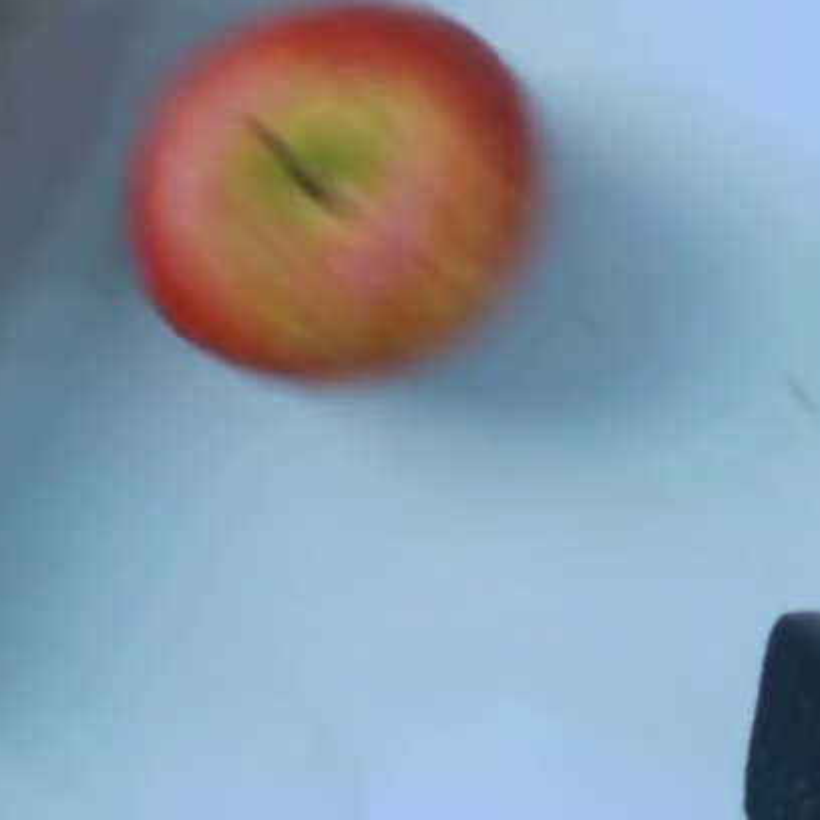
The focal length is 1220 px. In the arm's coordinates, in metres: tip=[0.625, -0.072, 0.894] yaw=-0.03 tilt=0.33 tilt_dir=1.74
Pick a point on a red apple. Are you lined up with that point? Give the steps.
Red apple: pixel (332, 187)
Where the gripper would land: (279, 412)
Error right in the picture ≈ 0.009 m
Error up in the picture ≈ 0.050 m
Picture right, in the arm's axes = (cos(yaw), sin(yaw)) = (cos(-0.03), sin(-0.03)) = (1.000, -0.030)
Picture up, in the arm's axes = (-sin(yaw), cos(yaw)) = (0.030, 1.000)
Move = error right × picture right + error up × picture up = 0.009 × (1.000, -0.030) + 0.050 × (0.030, 1.000) = (0.010, 0.050) m
Target = tip + move = (0.625, -0.072) + (0.010, 0.050) = (0.635, -0.022) m
Distance to move = √(0.010² + 0.050²) = 0.051 m
Lined up (within 0.02 m)? 0.051 ≥ 0.02, so no
